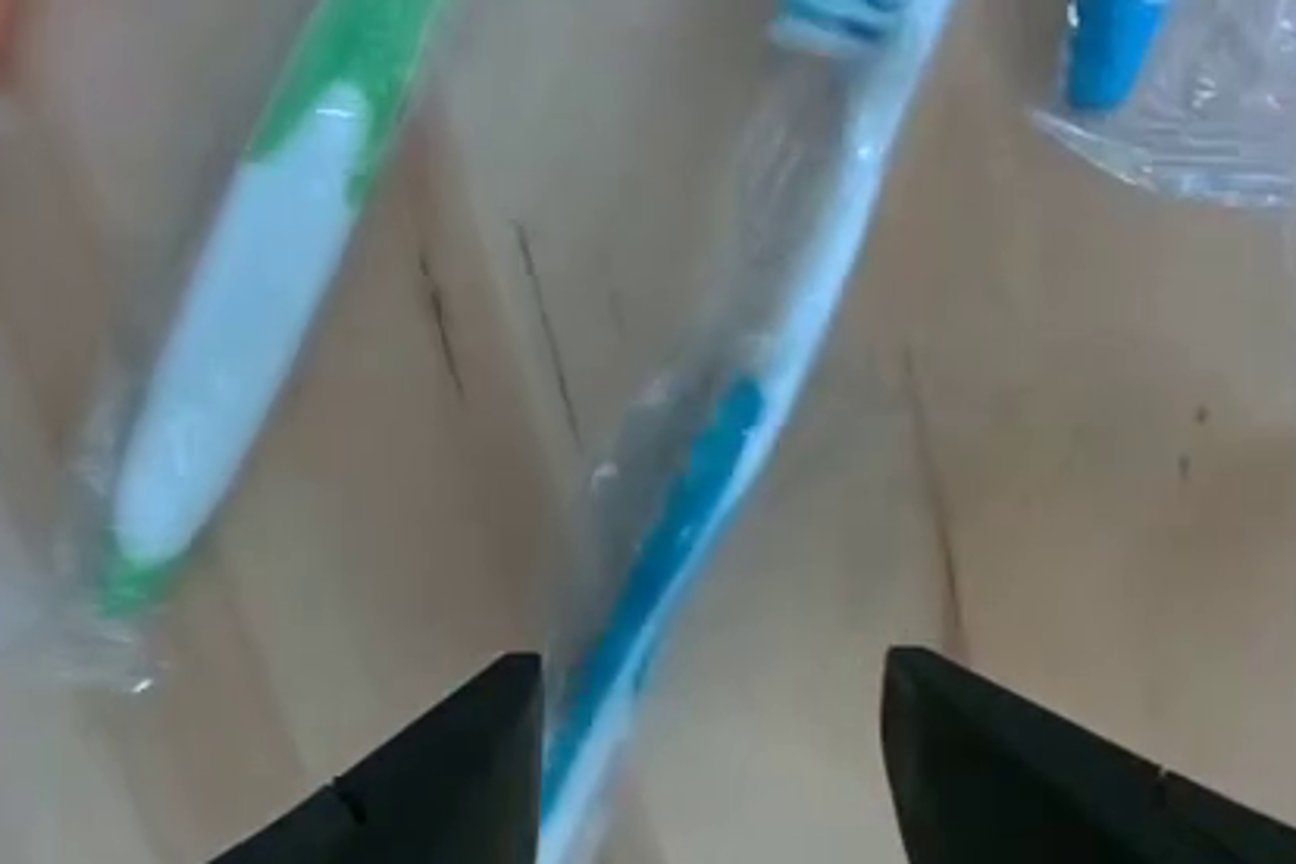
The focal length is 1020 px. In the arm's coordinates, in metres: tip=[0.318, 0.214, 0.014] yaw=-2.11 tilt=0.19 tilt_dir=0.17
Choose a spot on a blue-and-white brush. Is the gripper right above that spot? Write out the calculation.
Blue-and-white brush: pixel (690, 511)
Spot straight below the gripper: (739, 634)
Error right in the picture ≈ -0.005 m
Error up in the picture ≈ 0.017 m
Picture right, in the arm's axes = (cos(yaw), sin(yaw)) = (cos(-2.11), sin(-2.11)) = (-0.513, -0.858)
Picture up, in the arm's axes = (-sin(yaw), cos(yaw)) = (0.858, -0.513)
Move = error right * picture right + error up * picture up = -0.005 * (-0.513, -0.858) + 0.017 * (0.858, -0.513) = (0.017, -0.004) m
New position = tip + move = (0.318, 0.214) + (0.017, -0.004) = (0.335, 0.210) m
Distance to move = sqrt(0.017^2 + (-0.004)^2) = 0.017 m
Lined up (within 0.02 m)? 0.017 < 0.02, so yes
